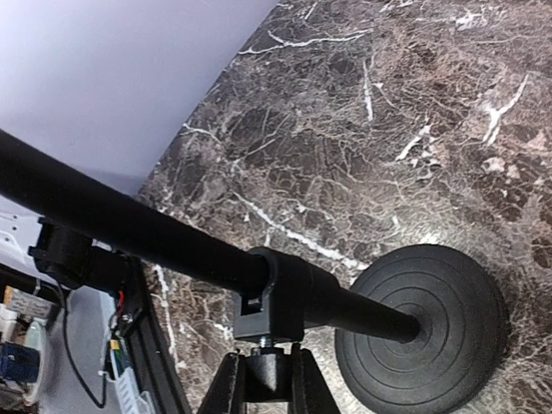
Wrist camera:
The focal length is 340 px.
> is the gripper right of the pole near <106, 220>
yep
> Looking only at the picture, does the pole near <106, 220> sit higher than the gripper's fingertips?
yep
